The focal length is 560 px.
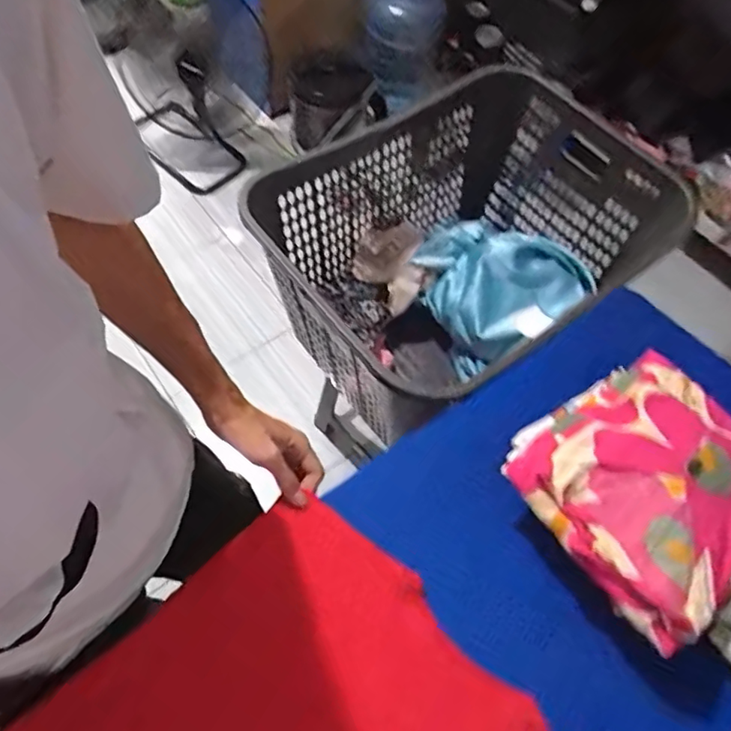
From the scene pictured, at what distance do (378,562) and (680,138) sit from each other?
1974 millimetres

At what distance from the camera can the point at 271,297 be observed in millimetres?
1608

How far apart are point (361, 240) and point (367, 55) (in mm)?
1412

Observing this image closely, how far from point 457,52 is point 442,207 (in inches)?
45.33

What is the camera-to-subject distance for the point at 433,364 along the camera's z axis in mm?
1042

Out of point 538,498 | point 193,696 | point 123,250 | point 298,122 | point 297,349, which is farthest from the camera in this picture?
point 298,122

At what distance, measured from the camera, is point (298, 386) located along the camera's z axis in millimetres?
1479

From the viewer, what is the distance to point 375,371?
62.6 centimetres

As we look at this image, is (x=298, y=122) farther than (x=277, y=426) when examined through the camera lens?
Yes

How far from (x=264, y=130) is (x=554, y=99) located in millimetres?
1332

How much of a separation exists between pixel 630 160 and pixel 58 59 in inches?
31.30

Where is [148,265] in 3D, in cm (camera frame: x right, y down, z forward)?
(-18.4, -8.4, 47.3)

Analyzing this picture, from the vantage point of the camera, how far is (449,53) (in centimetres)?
196.8

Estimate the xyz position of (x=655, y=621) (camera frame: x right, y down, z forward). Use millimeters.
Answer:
(241, 213, 465)

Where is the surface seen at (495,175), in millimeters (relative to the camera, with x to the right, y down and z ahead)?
(252, -367, 1083)

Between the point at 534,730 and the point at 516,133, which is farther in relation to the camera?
the point at 516,133

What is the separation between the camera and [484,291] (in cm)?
95.1

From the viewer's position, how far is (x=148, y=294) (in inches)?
19.01

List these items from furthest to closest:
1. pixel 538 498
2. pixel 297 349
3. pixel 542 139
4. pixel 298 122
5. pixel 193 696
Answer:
1. pixel 298 122
2. pixel 297 349
3. pixel 542 139
4. pixel 193 696
5. pixel 538 498

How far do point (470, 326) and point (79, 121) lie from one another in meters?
0.70

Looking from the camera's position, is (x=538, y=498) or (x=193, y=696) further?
(x=193, y=696)

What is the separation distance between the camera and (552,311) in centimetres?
90.2

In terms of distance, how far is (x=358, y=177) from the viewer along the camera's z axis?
0.90m
